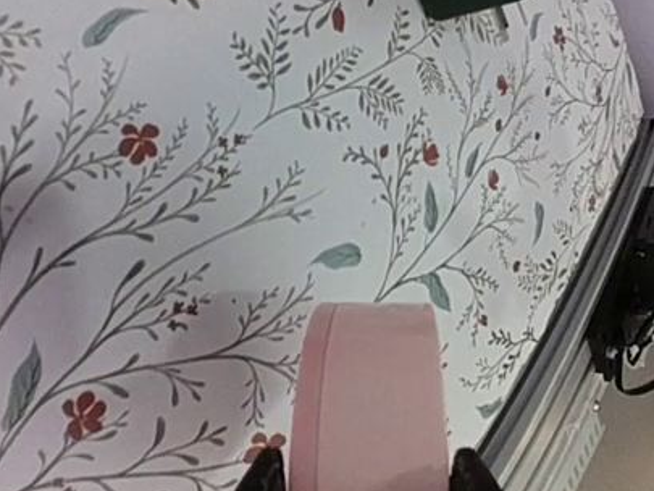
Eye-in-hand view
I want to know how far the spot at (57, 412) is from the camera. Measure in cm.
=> Roughly 15.3 cm from the viewpoint.
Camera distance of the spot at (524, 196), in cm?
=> I'd say 31.9 cm.
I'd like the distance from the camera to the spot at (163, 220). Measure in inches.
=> It's roughly 6.9 in from the lens.
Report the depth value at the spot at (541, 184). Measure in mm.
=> Roughly 333 mm from the viewpoint.
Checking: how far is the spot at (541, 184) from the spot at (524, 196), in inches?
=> It's about 1.0 in.
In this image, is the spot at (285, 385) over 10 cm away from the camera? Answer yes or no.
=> Yes
